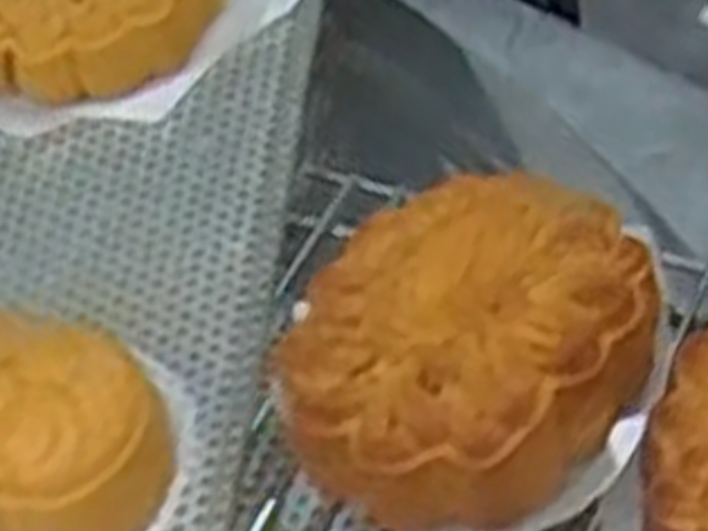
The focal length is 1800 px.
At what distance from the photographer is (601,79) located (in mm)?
1494

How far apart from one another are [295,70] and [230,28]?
2.4 cm

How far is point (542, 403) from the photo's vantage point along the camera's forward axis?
39.4 cm

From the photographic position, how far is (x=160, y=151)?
507 mm

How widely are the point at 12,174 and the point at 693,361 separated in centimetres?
20.6

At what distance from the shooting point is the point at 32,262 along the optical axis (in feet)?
1.60

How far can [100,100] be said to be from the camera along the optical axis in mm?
517

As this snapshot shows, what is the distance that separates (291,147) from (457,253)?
0.11 m

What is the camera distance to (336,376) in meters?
0.40

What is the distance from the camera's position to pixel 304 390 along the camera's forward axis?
1.336ft

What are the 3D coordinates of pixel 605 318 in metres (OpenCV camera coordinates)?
(0.056, 0.012, 0.400)

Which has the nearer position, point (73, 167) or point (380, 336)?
point (380, 336)

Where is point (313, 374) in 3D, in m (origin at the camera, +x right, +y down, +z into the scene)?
(-0.009, 0.024, 0.406)

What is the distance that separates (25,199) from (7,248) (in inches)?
0.61

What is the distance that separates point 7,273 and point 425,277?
0.13 metres

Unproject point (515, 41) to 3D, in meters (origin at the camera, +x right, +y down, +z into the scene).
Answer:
(0.155, -0.214, 1.715)

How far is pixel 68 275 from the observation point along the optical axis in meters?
0.48

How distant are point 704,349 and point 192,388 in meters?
0.13

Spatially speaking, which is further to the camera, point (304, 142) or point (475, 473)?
point (304, 142)

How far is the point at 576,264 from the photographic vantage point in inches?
15.98

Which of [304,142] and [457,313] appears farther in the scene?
[304,142]
